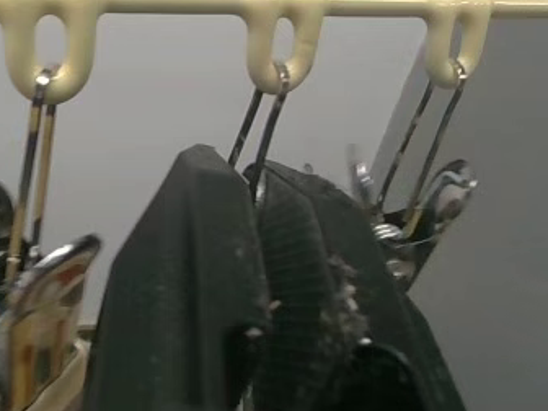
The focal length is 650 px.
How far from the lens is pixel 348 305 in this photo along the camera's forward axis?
0.226ft

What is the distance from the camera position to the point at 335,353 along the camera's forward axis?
66mm

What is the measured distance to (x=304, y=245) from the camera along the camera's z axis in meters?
0.076

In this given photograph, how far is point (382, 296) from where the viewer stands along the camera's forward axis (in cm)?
7.1

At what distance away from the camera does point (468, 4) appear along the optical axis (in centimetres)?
17.0

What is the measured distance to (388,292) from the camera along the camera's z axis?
7.2 cm

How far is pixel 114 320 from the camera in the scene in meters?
0.068

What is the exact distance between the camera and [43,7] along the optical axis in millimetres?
106

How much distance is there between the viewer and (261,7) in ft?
0.423
